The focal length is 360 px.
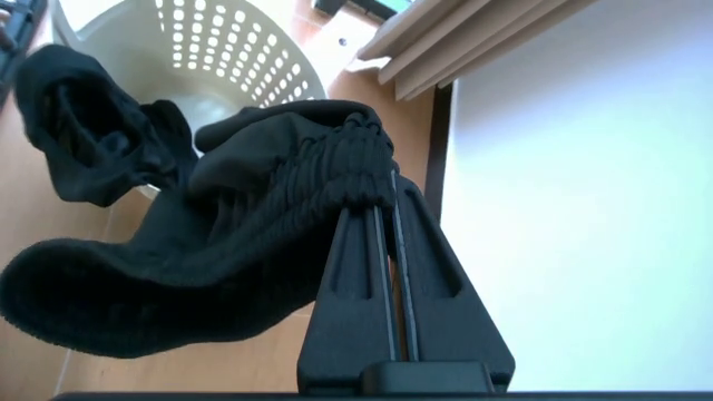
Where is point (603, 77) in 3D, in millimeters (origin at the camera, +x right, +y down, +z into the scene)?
(466, -229, 672)

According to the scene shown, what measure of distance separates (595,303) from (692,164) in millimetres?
267

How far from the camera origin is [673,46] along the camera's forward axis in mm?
580

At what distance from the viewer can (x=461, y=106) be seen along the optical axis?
0.99 m

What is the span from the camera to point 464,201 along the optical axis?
93.8cm

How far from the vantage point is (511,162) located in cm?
82.4

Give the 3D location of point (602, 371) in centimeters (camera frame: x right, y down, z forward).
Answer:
(42.1, 29.2, 60.8)

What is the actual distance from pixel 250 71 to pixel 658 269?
2.673ft

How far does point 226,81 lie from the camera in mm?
791

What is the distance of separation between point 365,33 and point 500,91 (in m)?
0.41

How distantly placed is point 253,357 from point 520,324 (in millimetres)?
584

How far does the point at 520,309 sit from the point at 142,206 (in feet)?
2.69

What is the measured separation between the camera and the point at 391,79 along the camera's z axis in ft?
3.43

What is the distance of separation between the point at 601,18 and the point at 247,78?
71.3cm

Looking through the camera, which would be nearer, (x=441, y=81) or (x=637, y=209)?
(x=637, y=209)

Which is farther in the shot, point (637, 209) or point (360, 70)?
point (360, 70)

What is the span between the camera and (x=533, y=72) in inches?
31.83

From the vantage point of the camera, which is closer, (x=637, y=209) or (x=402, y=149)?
(x=637, y=209)

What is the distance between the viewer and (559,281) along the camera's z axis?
69.1cm

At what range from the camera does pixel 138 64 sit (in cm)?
67.1

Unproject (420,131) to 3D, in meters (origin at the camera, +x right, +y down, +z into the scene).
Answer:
(0.198, -0.204, 1.087)
